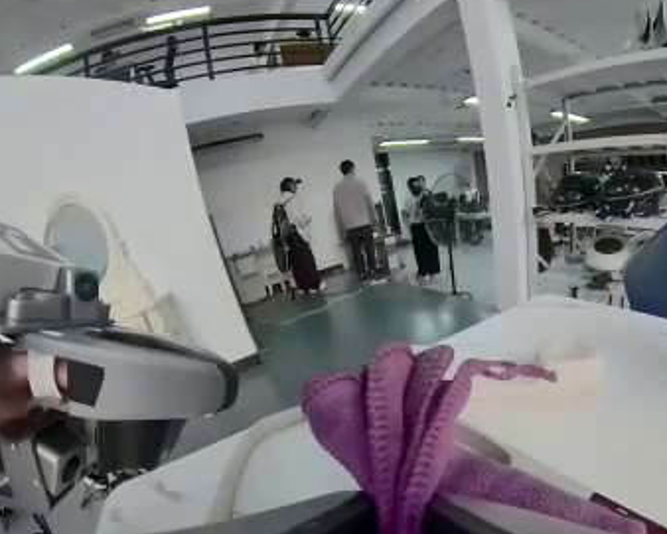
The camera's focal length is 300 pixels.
How much farther from the camera is the surface at <295, 292> than the crumpled purple cloth at <403, 418>? (Unit: m)

4.53 metres.

Does the surface at <502, 148> lie beyond 0.7 metres of the camera?

Yes.

Any idea how far the surface at <366, 270> is from the crumpled purple cloth at <403, 418>? (Unit: m)

4.22 metres.

I'm trying to tell which is farther from the camera, the surface at <261, 397> or the surface at <411, 302>.

The surface at <411, 302>.

Nearer to camera: the surface at <158, 436>, or the surface at <314, 71>?

The surface at <158, 436>.

how far away is the surface at <314, 71> from the surface at <295, 292>
(Unit: m)

3.01 metres.

From where this photo was taken, how far away is the surface at <366, 270>? (Unit: m)

4.28 metres.

